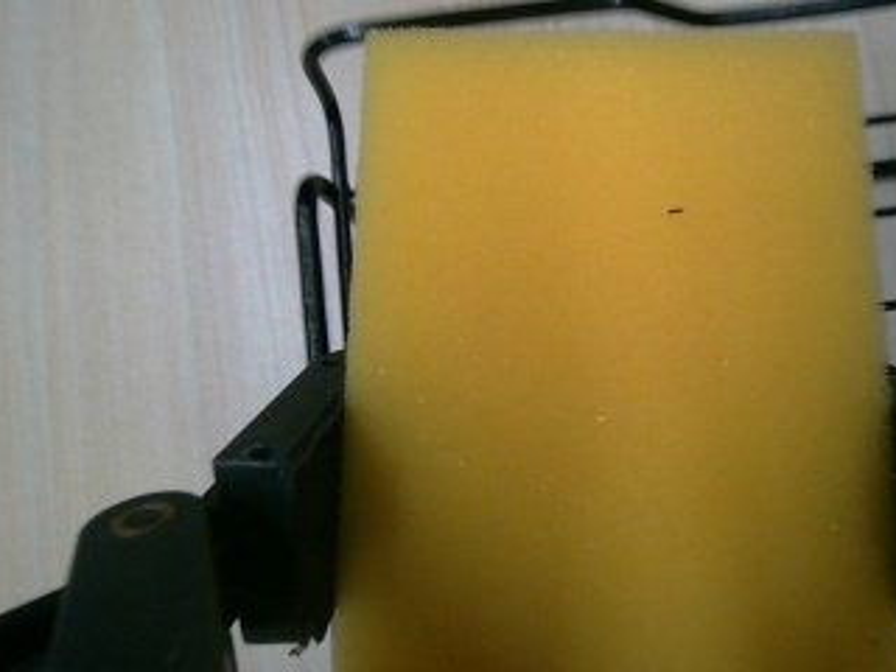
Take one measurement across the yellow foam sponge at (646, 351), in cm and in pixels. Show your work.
Real size ≈ 6.0 cm
Edges: (351, 351), (880, 351)
Size in pixels = 880 − 351 = 529 px
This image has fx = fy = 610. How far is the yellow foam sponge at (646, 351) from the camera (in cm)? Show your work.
Depth = focal length × real size ÷ size in pixels = 610 × 6.0 ÷ 529 = 6.9 cm
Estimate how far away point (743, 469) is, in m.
0.065
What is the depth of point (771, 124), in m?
0.070
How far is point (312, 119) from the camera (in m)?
0.161
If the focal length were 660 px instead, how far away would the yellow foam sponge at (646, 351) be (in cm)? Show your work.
Depth = focal length × real size ÷ size in pixels = 660 × 6.0 ÷ 529 = 7.5 cm
